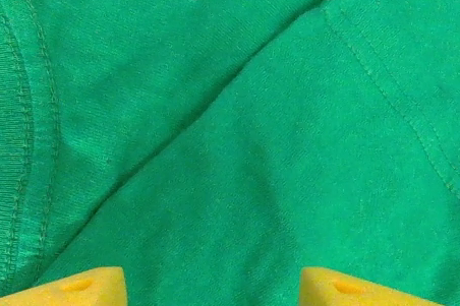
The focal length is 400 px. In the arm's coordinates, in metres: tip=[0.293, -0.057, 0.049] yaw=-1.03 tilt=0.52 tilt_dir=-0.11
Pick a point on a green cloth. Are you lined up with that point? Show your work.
Green cloth: at (216, 94)
Spot straight below the gripper: (178, 249)
Error right in the picture ≈ 0.012 m
Error up in the picture ≈ 0.048 m
Picture right, in the arm's axes = (cos(yaw), sin(yaw)) = (cos(-1.03), sin(-1.03)) = (0.515, -0.857)
Picture up, in the arm's axes = (-sin(yaw), cos(yaw)) = (0.857, 0.515)
Move = error right · picture right + error up · picture up = 0.012 · (0.515, -0.857) + 0.048 · (0.857, 0.515) = (0.047, 0.014) m
New position = tip + move = (0.293, -0.057) + (0.047, 0.014) = (0.340, -0.043) m
Distance to move = √(0.047² + 0.014²) = 0.049 m
Lined up (within 0.02 m)? 0.049 ≥ 0.02, so no
